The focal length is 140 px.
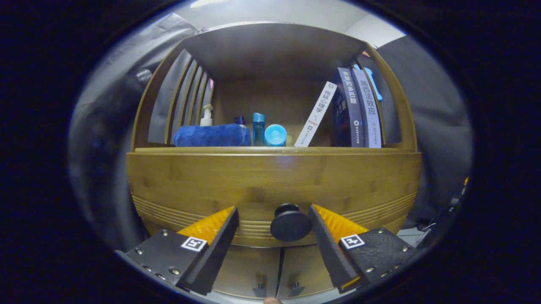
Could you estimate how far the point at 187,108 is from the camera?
36.7 cm

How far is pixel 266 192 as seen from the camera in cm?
15.3

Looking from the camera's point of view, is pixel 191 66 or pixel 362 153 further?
pixel 191 66

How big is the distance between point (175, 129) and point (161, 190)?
243 millimetres

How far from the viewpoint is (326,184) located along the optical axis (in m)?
0.153

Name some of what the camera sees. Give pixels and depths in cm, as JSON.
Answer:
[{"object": "round black knob", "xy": [290, 223], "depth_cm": 12.0}, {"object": "folded blue towel", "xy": [211, 135], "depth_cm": 26.6}, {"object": "white pump bottle", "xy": [206, 114], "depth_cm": 42.8}, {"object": "round blue lid", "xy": [275, 135], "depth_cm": 19.2}, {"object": "blue bottle", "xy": [258, 128], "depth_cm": 44.3}]

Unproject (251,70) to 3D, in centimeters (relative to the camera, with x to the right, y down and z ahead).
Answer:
(-9.3, -40.9, 45.7)

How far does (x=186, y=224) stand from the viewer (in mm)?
149

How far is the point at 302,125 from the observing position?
0.535m

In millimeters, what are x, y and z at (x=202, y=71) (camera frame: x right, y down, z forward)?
(-278, -386, 380)

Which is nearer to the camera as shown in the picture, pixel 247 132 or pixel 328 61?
pixel 247 132

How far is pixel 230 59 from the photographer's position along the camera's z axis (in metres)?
0.363

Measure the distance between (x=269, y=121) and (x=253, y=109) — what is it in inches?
3.38

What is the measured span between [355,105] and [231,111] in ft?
1.488

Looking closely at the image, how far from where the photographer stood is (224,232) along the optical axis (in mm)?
93

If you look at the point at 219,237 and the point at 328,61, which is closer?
the point at 219,237

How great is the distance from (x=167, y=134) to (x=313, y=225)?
0.379m

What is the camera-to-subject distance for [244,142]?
30.3 centimetres
